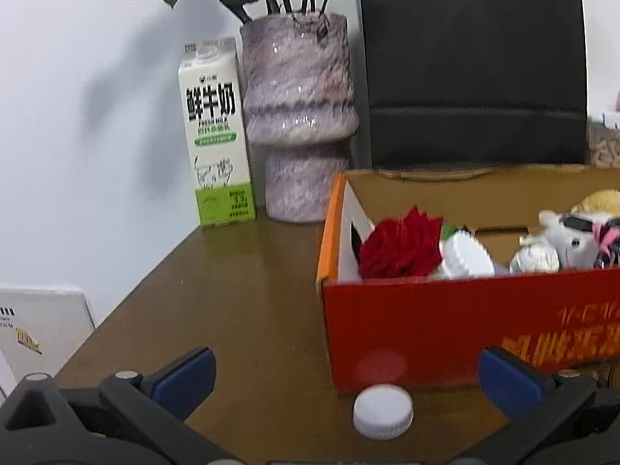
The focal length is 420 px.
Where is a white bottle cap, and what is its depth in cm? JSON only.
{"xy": [383, 408], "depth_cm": 19.1}
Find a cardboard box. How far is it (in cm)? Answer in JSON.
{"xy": [411, 332], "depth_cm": 19.2}
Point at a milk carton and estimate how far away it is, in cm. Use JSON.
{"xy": [208, 70], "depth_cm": 43.4}
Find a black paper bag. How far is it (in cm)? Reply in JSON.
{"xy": [476, 35], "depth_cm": 39.1}
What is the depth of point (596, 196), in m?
0.341
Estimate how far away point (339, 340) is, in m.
0.196
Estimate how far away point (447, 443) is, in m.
0.177
